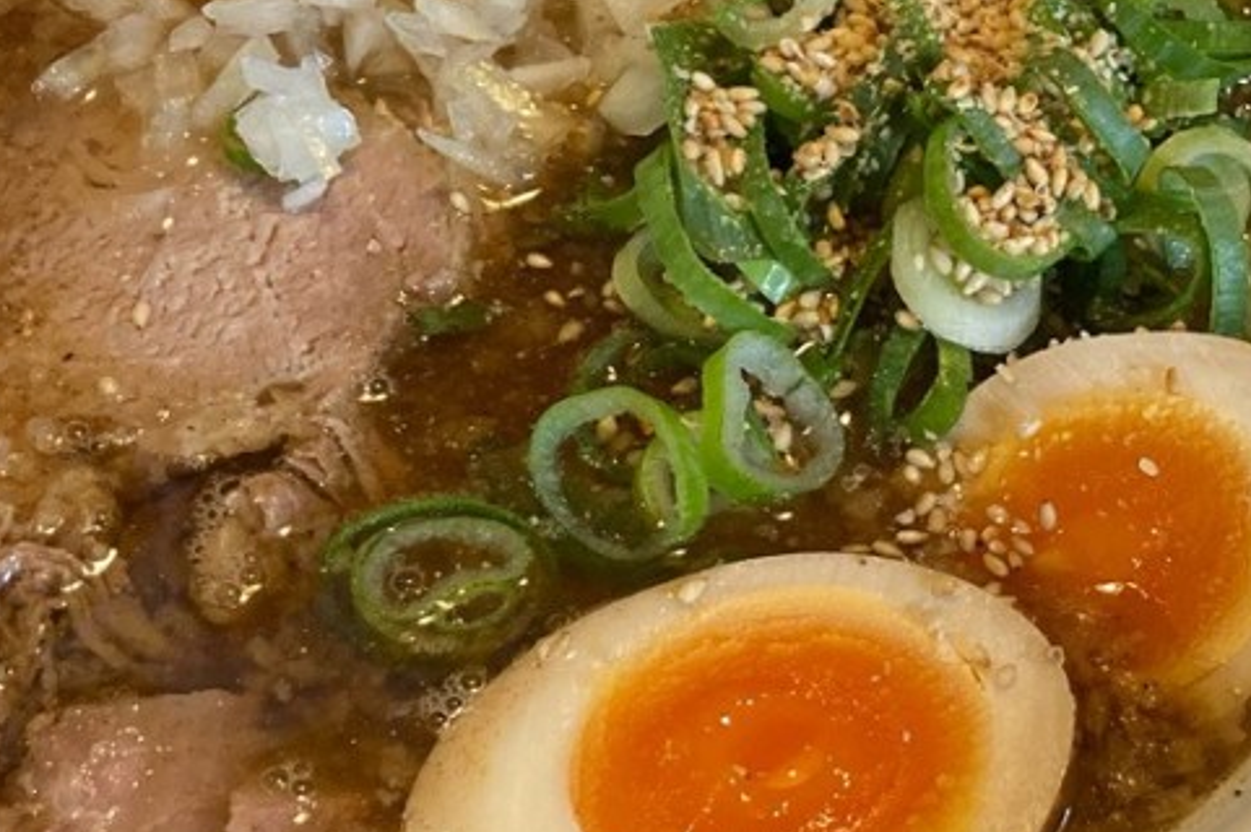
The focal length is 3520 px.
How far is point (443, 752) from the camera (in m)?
0.293
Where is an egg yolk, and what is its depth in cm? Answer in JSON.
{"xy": [778, 757], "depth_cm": 29.4}
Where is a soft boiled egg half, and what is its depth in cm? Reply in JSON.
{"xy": [734, 791], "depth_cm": 29.3}
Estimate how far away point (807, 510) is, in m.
0.311
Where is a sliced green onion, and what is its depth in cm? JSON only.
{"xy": [440, 578], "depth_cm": 30.5}
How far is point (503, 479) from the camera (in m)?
0.312
